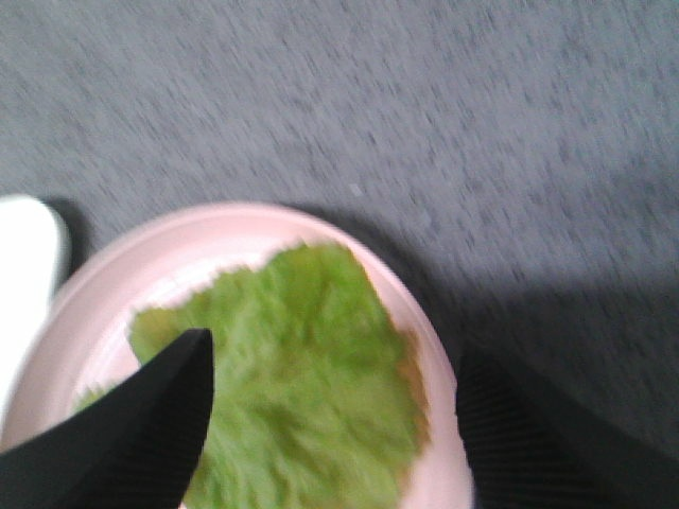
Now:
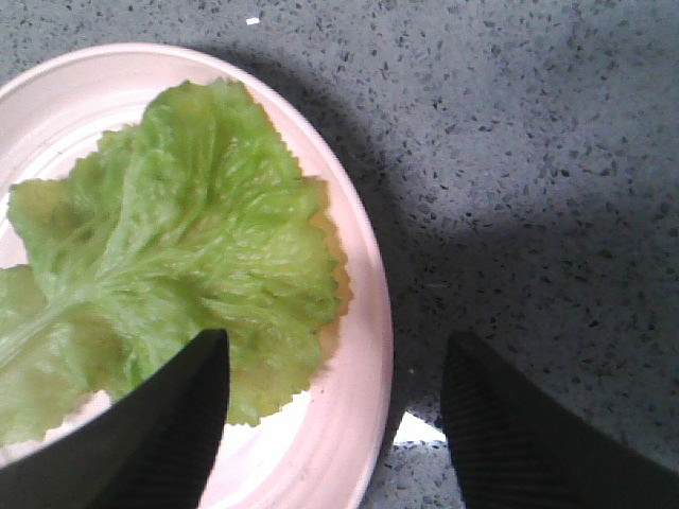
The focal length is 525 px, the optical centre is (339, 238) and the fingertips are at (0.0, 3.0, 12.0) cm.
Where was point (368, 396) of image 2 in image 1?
out of view
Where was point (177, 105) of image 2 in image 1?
[293, 263]
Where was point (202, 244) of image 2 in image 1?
[295, 377]
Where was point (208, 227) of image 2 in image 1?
[302, 363]
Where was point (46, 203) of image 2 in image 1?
[160, 327]
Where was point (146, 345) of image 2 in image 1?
[235, 467]
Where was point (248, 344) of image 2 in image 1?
[329, 478]
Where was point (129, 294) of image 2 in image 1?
[227, 417]
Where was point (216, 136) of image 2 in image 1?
[320, 287]
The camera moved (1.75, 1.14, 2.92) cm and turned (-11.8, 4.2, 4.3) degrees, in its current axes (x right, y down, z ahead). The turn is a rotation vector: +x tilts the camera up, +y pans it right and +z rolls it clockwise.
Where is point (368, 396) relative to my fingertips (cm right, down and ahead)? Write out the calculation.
In image 1: out of view, so can't triangulate
Estimated depth ≈ 16.4 cm
Right of the camera = (x - centre x) * depth / focal length = (368 - 339) * 16.4 / 525 = 0.9 cm
Down from the camera = (y - centre y) * depth / focal length = (396 - 238) * 16.4 / 525 = 4.9 cm
Offset = (right, down, depth) - fingertips = (0.9, 4.9, 16.4) - (0.0, 3.0, 12.0) = (0.9, 1.9, 4.4) cm
Between the fingers? no
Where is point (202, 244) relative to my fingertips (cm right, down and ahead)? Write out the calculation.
In image 1: (295, 377)
Lens distortion: small
With the camera's turn undone = (295, 377) rotated by (11.8, -4.2, -4.3) degrees = (264, 271)
Shift in x = 264 - 202 = 62 px
Pixels from centre = 264 - 339 = -75 px
Depth = (focal length * move right - pixels from centre * move ahead) / shift = (525 * 1.75 - (-75) * 2.92) / 62 = (918.75 - (-219)) / 62 = 1137.75 / 62 = 18.4 cm
Right of the camera = (x - centre x) * depth / focal length = (202 - 339) * 18.4 / 525 = -4.8 cm
Down from the camera = (y - centre y) * depth / focal length = (244 - 238) * 18.4 / 525 = 0.2 cm
Offset = (right, down, depth) - fingertips = (-4.8, 0.2, 18.4) - (0.0, 3.0, 12.0) = (-4.8, -2.8, 6.4) cm
Between the fingers? no
